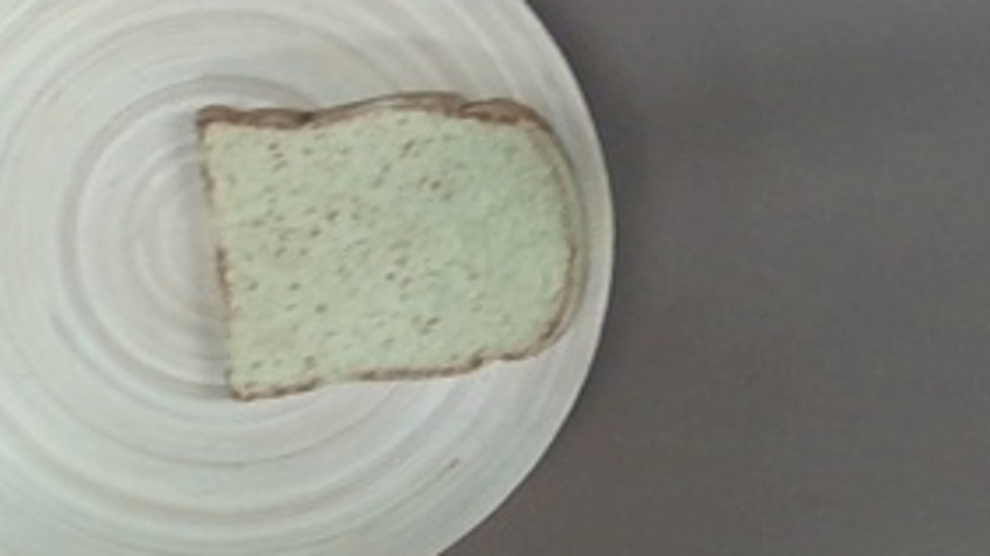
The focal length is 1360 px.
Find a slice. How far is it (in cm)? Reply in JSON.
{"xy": [393, 239], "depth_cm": 51.9}
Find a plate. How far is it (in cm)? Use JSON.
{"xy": [15, 239], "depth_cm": 52.3}
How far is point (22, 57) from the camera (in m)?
0.506
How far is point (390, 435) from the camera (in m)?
0.546
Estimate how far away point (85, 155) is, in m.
0.524
